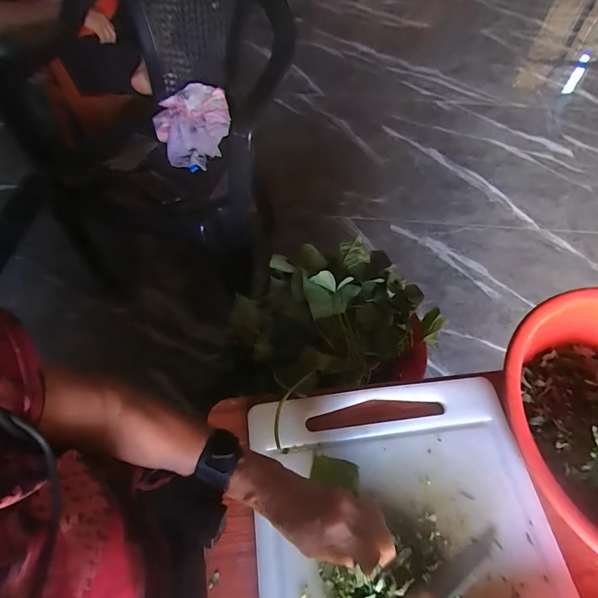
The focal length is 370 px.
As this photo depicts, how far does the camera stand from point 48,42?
0.826m

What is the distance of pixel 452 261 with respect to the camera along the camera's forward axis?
1.211m

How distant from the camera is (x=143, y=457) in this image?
14.43 inches

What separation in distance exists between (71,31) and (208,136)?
0.346 meters

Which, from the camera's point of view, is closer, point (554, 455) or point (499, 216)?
point (554, 455)

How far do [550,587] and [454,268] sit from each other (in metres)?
0.926

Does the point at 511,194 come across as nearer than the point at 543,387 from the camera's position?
No

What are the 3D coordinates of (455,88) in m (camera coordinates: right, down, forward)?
(0.686, -0.925, 1.634)

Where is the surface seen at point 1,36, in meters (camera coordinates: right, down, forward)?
(-0.686, -0.606, 0.858)

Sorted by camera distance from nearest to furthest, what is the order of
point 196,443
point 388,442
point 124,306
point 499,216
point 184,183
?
point 196,443 < point 388,442 < point 184,183 < point 124,306 < point 499,216

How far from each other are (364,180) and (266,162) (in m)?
0.402

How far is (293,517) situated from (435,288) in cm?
96.3

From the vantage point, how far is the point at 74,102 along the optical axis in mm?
1018

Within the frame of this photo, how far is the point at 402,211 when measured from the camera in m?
1.319

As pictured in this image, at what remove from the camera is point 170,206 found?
780 mm

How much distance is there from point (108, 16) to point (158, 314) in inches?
29.94

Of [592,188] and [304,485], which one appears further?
[592,188]

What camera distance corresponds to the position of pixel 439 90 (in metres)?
1.614

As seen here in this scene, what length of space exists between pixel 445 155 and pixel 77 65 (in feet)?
4.031

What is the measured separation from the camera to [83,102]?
1021mm

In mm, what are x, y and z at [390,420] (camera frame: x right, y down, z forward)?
(122, 162, 496)

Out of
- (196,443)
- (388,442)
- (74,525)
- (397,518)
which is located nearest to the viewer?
(74,525)

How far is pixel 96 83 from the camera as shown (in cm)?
94.4
